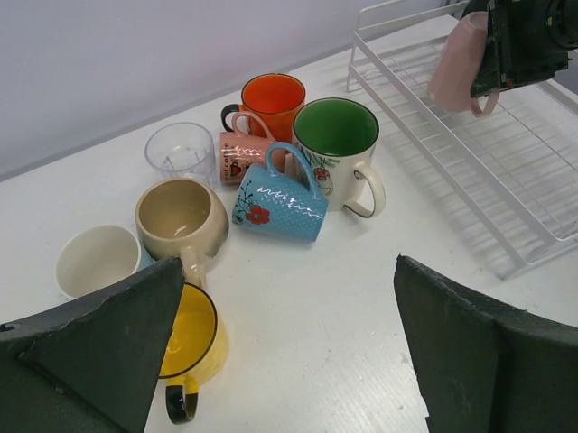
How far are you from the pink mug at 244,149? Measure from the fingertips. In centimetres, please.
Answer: Roughly 33.7cm.
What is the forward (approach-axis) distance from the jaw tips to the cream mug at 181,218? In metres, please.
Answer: It's 0.194m.
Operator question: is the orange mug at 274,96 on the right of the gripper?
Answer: No.
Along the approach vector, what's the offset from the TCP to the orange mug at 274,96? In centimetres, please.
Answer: Approx. 40.0cm.
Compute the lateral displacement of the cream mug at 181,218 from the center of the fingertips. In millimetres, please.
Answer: It's 133mm to the left.
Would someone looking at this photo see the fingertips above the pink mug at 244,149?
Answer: No.
